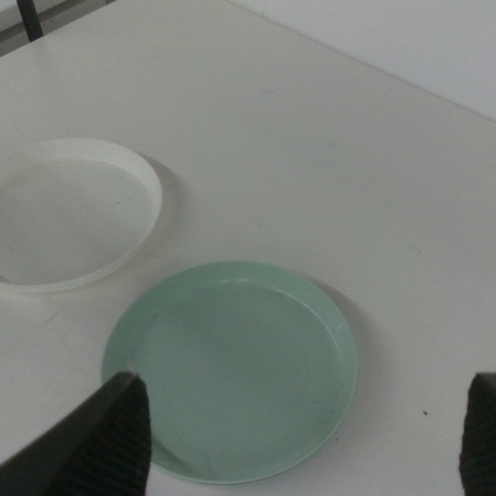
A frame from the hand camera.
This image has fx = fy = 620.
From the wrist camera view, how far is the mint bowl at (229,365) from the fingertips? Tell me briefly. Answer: That's about 352 mm.
